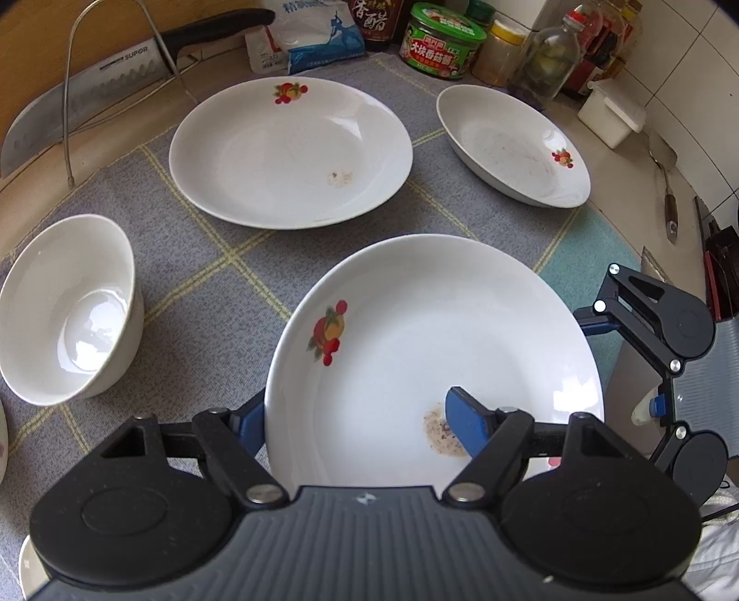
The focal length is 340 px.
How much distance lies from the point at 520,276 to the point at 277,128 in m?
0.230

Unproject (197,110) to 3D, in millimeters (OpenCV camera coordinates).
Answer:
(-135, -160, 219)

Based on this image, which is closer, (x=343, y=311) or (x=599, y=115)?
(x=343, y=311)

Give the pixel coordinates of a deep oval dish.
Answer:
(513,144)

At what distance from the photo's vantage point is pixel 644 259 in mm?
333

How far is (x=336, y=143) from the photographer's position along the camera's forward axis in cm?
26.5

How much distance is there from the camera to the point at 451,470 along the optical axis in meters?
0.150

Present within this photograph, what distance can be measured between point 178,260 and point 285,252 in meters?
0.074

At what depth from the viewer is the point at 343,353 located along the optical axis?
159 millimetres

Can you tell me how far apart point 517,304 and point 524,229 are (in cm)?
13.8

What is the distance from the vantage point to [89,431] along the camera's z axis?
14.8 centimetres

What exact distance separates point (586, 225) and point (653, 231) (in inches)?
7.53

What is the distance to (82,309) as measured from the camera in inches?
6.77

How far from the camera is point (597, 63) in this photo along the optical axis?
391 mm

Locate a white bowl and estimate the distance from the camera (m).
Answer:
(69, 310), 0.170 m

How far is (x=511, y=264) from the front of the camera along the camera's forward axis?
17.1cm

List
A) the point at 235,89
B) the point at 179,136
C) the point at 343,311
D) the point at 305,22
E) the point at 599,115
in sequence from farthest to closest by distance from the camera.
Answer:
1. the point at 599,115
2. the point at 305,22
3. the point at 235,89
4. the point at 179,136
5. the point at 343,311

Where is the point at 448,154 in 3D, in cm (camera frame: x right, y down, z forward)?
(8.0, -14.7, 29.8)

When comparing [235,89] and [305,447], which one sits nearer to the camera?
[305,447]
